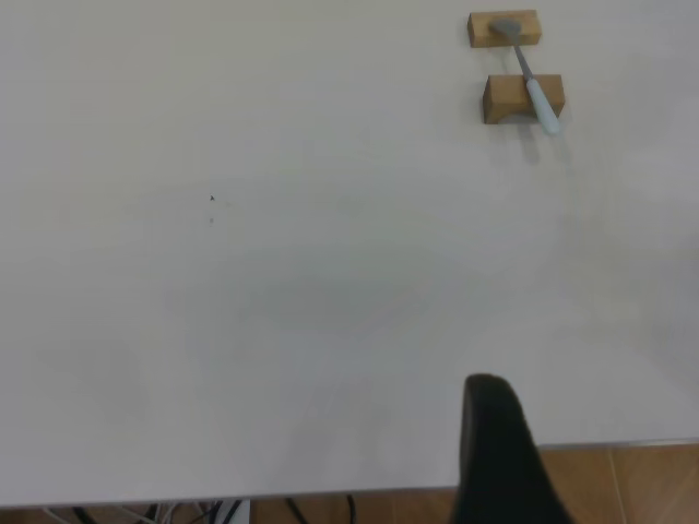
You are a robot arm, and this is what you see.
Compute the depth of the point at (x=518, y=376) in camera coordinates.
48.6cm from the camera.

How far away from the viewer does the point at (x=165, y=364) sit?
Approximately 49.0cm.

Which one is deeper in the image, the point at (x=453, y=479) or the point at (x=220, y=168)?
The point at (x=220, y=168) lies farther out.

